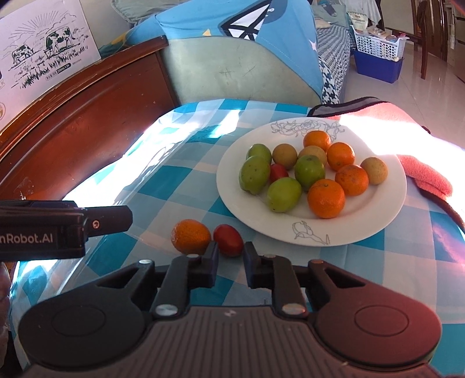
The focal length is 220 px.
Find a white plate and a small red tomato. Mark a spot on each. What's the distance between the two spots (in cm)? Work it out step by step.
White plate: at (365, 214), depth ≈ 15.5 cm
Small red tomato: at (230, 242), depth ≈ 16.1 cm
Difference in the image plane ≈ 11.5 cm
Depth difference = 16.1 − 15.5 = 0.6 cm
Straight-line distance = √(difference in the image plane² + depth difference²) = √(11.5² + 0.6²) = 11.5 cm
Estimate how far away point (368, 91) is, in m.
1.044
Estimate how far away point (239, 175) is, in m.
0.202
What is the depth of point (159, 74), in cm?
39.2
